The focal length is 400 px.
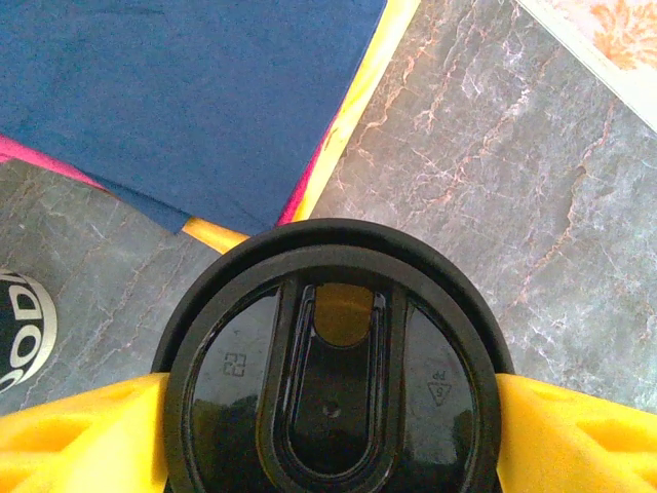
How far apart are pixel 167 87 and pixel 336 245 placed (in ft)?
0.358

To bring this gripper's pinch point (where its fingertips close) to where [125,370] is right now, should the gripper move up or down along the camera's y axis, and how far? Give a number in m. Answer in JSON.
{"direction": "down", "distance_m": 0.031}

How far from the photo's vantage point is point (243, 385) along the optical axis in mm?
83

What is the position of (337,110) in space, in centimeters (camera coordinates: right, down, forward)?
(0.2, -5.2, 15.6)

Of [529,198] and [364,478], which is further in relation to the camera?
[529,198]

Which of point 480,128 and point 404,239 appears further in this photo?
point 480,128

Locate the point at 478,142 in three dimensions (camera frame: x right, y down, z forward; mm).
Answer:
(79, -54, 215)

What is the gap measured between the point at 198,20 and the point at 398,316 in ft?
0.476

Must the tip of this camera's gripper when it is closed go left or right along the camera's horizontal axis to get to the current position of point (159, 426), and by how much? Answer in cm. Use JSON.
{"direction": "left", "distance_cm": 3.6}

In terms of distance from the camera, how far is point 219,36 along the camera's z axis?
0.156 m

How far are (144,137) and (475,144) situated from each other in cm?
16.2

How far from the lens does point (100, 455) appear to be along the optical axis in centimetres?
6.3

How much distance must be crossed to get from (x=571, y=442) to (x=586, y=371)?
0.164m

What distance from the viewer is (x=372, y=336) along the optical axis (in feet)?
0.298

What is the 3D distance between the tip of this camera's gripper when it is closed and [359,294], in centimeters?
2.4

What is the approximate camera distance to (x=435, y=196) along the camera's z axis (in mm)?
212

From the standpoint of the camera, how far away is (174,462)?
79 mm

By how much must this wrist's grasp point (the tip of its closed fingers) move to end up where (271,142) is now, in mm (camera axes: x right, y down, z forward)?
(-23, -72, 54)

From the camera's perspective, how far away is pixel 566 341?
0.653 feet

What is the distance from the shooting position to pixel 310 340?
0.091m

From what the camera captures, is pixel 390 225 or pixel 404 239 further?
pixel 390 225

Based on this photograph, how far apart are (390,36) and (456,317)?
0.450 ft

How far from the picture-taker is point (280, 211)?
14.1 cm

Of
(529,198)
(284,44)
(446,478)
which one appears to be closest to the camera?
(446,478)

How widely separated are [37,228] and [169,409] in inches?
7.64

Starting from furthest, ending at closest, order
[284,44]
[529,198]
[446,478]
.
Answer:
[529,198] → [284,44] → [446,478]

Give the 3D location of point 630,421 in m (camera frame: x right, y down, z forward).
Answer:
(0.052, 0.031, 0.069)
